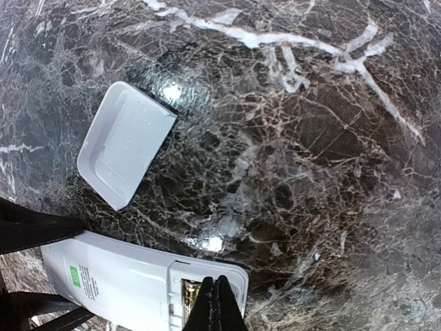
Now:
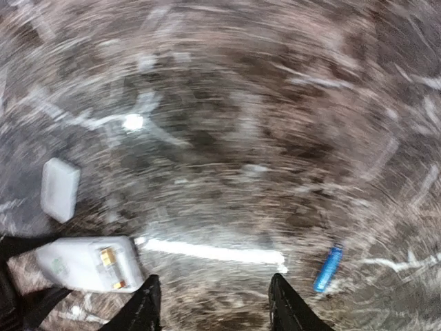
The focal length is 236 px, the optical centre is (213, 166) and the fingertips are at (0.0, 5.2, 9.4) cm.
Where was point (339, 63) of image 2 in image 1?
out of view
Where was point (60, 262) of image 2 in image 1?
[87, 273]
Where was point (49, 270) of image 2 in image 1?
[62, 275]
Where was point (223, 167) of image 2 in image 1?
out of view
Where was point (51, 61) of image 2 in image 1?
out of view
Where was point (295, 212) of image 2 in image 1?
out of view
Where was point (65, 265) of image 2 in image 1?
[96, 281]
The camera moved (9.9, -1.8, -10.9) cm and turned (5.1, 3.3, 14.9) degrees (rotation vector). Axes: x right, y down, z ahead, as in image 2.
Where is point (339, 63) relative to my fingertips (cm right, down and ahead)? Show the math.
In image 1: out of view, so can't triangulate
Estimated depth: about 14.6 cm
Right of the camera: about 9.2 cm
Down from the camera: about -7.6 cm
From the fingertips = (right, down, depth) - fingertips = (9.2, -7.6, 14.6) - (0.0, 5.2, 9.4) = (9.2, -12.8, 5.2) cm
If I closed now, would that point be between the fingertips? no
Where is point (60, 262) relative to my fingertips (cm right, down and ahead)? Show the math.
In image 1: (87, 273)
Lens distortion: large, but it mostly cancels out here
With the camera's turn undone = (87, 273) rotated by (-5.1, -3.3, -14.9) degrees = (100, 337)
Shift in y = 337 - 262 = 75 px
Pixels from centre = 337 - 166 = 171 px
Depth = (focal length * move down - pixels from centre * move ahead) / shift = (236 * (-1.8) - 171 * (-10.9)) / 75 = (-424.8 - (-1863.9)) / 75 = 1439.1 / 75 = 19.2 cm
Right of the camera: about -15.6 cm
Down from the camera: about 9.8 cm
From the fingertips = (right, down, depth) - fingertips = (-15.6, 9.8, 19.2) - (0.0, 5.2, 9.4) = (-15.6, 4.6, 9.8) cm
If I closed now, would that point be between the fingertips? no
